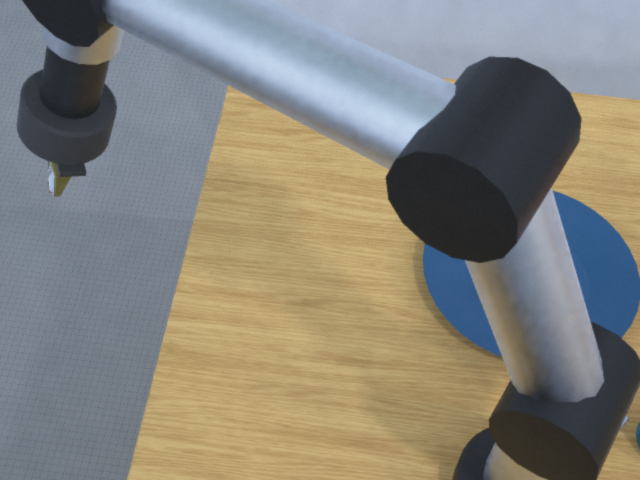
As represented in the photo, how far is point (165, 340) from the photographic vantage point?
2.857ft

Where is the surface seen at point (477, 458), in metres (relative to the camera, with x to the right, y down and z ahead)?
(0.137, 0.191, 0.774)

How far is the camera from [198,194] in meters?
1.912

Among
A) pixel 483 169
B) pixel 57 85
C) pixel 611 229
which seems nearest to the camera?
pixel 483 169

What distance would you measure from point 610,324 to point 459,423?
188 millimetres

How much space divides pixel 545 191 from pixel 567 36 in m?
0.937

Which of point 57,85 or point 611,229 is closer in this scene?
point 57,85

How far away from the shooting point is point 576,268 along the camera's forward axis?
0.934 m

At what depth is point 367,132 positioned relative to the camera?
0.518 meters

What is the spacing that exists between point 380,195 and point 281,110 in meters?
0.434

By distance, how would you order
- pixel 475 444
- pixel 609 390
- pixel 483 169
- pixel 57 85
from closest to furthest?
pixel 483 169 → pixel 609 390 → pixel 57 85 → pixel 475 444

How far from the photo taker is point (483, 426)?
829 millimetres

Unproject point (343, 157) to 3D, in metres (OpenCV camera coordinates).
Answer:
(0.027, -0.095, 1.019)

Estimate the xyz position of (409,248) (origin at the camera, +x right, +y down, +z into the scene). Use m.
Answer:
(0.095, 0.009, 0.946)

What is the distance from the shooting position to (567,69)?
4.599ft

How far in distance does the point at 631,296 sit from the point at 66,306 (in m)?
1.169

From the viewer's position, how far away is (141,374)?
1.656 metres

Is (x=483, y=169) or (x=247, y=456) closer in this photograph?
(x=483, y=169)

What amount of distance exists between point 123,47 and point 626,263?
5.132 feet

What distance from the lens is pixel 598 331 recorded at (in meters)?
0.627

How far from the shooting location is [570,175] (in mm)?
1015

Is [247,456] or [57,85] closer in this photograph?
[57,85]

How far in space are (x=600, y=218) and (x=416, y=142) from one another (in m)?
0.536
